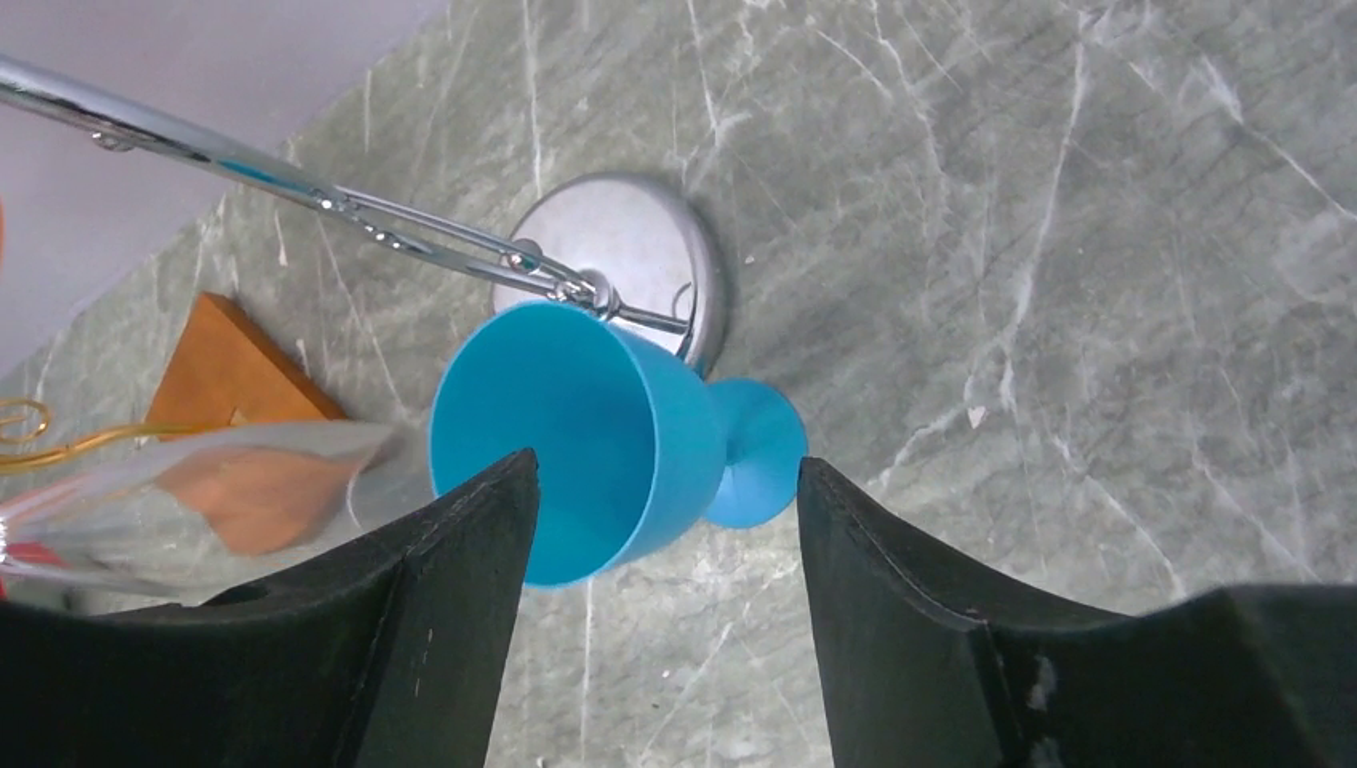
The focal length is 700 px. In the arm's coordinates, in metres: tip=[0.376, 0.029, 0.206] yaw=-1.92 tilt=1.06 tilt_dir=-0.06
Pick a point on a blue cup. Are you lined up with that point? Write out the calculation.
Blue cup: pixel (666, 448)
Where the gripper would land if lowered straight down: (874, 464)
Gap right in the picture ≈ -0.022 m
Gap up in the picture ≈ 0.006 m
Picture right, in the arm's axes = (cos(yaw), sin(yaw)) = (cos(-1.92), sin(-1.92)) = (-0.342, -0.940)
Picture up, in the arm's axes = (-sin(yaw), cos(yaw)) = (0.940, -0.342)
Move = gap right × picture right + gap up × picture up = -0.022 × (-0.342, -0.940) + 0.006 × (0.940, -0.342) = (0.013, 0.019) m
Target = tip + move = (0.376, 0.029) + (0.013, 0.019) = (0.389, 0.048) m
Length of the move = √(0.013² + 0.019²) = 0.023 m
Lined up (within 0.02 m)? 0.023 ≥ 0.02, so no
